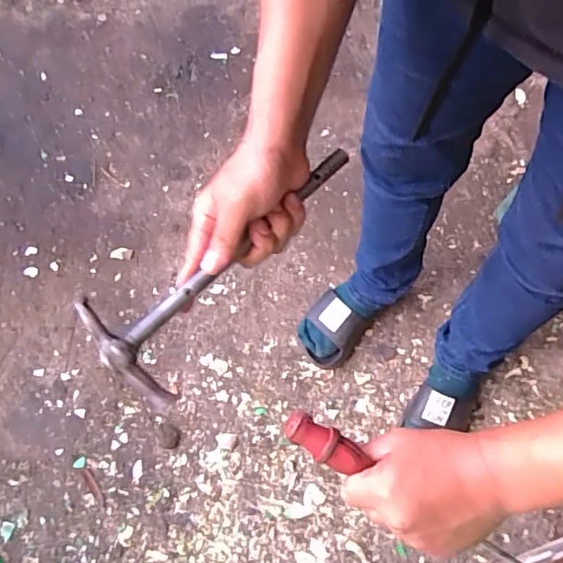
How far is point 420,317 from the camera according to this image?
1.104 meters

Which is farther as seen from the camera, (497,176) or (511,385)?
(497,176)

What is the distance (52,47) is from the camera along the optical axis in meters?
1.399

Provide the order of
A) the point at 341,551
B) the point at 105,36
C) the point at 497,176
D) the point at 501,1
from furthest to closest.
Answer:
the point at 105,36
the point at 497,176
the point at 341,551
the point at 501,1

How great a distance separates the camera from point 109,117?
4.334 ft

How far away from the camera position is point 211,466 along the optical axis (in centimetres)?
104.2

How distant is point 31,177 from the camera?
1288 mm

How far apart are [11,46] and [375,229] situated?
1126 millimetres

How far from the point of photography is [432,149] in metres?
0.660

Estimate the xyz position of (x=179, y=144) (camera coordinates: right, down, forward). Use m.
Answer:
(-0.236, -0.317, 1.280)

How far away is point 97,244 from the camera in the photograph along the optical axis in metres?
1.214

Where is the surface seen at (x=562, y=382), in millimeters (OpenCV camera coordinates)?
(520, 187, 1036)

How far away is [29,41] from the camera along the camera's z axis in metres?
1.408

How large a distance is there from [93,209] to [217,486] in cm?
65.7

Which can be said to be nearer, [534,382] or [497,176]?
[534,382]

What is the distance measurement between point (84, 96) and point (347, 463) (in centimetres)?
123.6

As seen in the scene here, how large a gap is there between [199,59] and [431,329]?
0.860 m

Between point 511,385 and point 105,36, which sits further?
point 105,36

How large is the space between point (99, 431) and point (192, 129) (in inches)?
27.69

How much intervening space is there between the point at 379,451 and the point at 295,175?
217mm

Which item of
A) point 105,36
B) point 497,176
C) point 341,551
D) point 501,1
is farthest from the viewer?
point 105,36

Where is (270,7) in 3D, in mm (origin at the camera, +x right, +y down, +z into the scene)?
(-8, -210, 421)

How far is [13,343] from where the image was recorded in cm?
113.9
